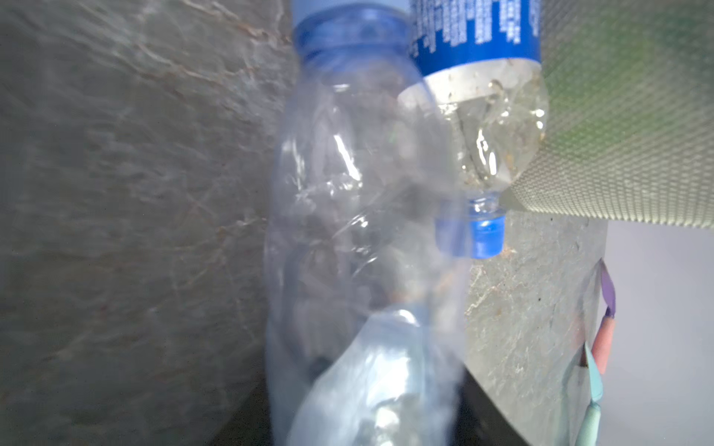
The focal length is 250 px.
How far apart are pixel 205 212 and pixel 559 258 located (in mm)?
393

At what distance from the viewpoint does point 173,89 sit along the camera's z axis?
0.235ft

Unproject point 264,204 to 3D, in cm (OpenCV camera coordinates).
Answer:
(-3.4, -0.5, 8.9)

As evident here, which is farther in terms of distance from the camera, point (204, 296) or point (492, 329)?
point (492, 329)

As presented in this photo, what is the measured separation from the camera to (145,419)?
0.236ft

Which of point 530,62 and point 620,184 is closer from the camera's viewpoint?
point 530,62

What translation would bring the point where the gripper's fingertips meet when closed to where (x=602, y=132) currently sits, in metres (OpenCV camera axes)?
(0.114, -0.089, 0.024)

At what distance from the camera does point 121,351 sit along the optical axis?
0.222 feet

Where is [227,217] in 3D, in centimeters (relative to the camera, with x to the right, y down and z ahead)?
(-4.4, -0.1, 8.2)

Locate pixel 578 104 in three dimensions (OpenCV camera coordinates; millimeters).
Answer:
(102, -51, 117)

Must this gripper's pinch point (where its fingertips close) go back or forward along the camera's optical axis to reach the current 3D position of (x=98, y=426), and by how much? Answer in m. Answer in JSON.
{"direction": "back", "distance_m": 0.028}

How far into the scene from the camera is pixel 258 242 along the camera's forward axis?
0.089 meters

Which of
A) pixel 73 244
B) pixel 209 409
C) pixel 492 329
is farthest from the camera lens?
pixel 492 329

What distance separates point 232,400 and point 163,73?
9.8 centimetres

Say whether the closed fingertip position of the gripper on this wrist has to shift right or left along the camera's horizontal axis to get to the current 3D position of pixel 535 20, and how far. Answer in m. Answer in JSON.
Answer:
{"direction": "right", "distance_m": 0.060}

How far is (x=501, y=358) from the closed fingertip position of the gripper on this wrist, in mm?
193

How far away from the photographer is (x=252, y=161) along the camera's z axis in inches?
3.37

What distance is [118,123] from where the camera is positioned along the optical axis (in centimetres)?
6.5

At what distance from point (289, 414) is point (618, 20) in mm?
173

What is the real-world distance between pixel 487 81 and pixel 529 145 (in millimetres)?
33

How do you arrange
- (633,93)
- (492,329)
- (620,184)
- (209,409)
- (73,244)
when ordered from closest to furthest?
(73,244)
(209,409)
(633,93)
(620,184)
(492,329)

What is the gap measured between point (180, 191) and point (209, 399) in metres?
0.064

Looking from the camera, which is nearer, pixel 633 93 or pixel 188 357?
pixel 188 357

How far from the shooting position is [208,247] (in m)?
0.079

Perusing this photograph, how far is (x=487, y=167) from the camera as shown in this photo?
0.321 ft

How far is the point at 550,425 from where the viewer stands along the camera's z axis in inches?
13.41
